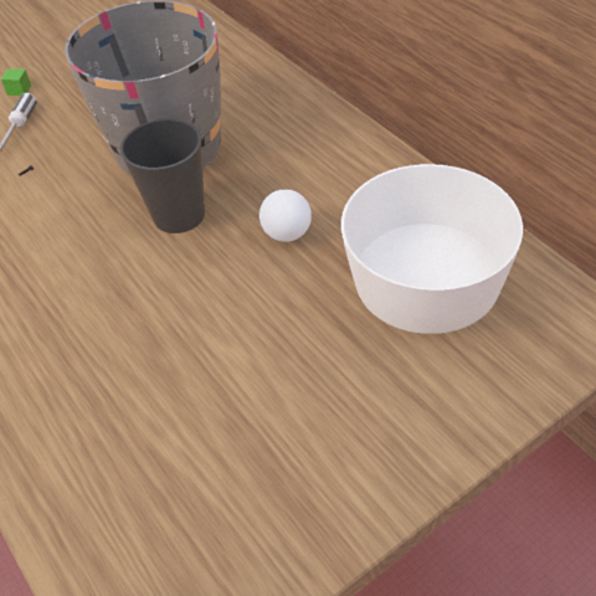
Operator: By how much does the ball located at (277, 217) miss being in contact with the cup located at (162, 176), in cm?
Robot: 7.0
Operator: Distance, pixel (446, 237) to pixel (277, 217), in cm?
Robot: 18.7
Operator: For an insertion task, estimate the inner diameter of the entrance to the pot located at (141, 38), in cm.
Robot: 16.4
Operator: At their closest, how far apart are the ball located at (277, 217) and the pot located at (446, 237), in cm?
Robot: 5.6
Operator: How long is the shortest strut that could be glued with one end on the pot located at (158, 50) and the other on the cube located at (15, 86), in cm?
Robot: 17.4
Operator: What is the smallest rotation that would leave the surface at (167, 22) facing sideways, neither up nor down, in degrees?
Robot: 5
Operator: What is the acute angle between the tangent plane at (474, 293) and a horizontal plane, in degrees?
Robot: 82
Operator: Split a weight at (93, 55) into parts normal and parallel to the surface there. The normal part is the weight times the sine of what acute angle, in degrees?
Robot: 5
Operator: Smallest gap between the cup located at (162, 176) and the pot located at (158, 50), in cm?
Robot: 0.8
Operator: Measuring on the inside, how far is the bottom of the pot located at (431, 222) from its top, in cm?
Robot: 7.4
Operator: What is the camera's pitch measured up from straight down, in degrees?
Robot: 41
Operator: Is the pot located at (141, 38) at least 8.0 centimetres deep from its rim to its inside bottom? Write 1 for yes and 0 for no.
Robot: 1
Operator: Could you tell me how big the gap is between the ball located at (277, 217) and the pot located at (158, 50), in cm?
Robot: 12.7
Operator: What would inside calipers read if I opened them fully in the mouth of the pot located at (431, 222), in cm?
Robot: 17.3
